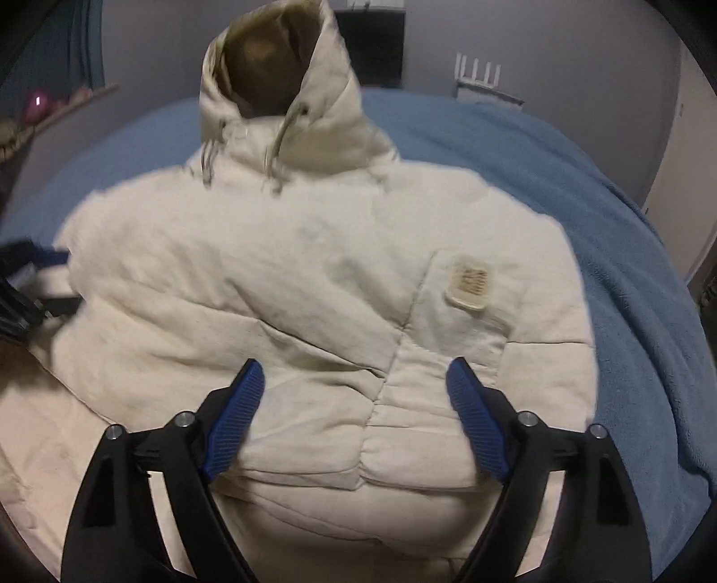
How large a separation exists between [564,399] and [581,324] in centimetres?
5.2

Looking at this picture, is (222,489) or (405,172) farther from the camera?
(405,172)

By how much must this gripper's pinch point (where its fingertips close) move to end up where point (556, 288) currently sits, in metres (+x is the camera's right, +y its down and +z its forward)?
(0.129, -0.040, 0.017)

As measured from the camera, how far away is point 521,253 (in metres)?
0.168

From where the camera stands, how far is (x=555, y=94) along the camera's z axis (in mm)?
973

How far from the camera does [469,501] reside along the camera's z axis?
0.259 ft

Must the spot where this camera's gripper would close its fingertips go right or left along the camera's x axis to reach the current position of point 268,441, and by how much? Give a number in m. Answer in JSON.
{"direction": "left", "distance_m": 0.035}

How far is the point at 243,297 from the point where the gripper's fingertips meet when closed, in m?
0.067

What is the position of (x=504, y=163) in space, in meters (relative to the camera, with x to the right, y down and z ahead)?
(0.195, -0.171, 0.299)

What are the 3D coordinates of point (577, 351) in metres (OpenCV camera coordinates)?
(0.110, 0.029, 0.103)

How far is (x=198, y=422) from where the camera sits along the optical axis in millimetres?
68

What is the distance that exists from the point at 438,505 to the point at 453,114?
611 millimetres

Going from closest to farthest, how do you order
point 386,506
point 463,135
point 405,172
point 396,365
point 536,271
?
point 386,506, point 396,365, point 536,271, point 405,172, point 463,135

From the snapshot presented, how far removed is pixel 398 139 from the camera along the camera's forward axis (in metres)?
0.343

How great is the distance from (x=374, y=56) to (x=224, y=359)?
1.656 metres

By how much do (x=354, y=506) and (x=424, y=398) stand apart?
54mm

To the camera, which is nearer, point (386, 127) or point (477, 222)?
point (477, 222)

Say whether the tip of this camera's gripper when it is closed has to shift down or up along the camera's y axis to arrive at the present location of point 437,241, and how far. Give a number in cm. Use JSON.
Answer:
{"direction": "up", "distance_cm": 7.0}

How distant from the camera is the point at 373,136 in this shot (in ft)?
0.768

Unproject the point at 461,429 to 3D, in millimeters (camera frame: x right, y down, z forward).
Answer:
(41, 53, 94)

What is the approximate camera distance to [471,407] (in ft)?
0.290

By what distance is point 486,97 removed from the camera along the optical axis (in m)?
1.087

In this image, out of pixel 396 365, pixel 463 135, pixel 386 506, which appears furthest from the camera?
pixel 463 135

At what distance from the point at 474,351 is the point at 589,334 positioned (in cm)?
7.1

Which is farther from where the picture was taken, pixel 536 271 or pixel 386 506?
pixel 536 271

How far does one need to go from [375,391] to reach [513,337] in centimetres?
7.4

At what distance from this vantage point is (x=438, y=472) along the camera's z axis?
3.21 inches
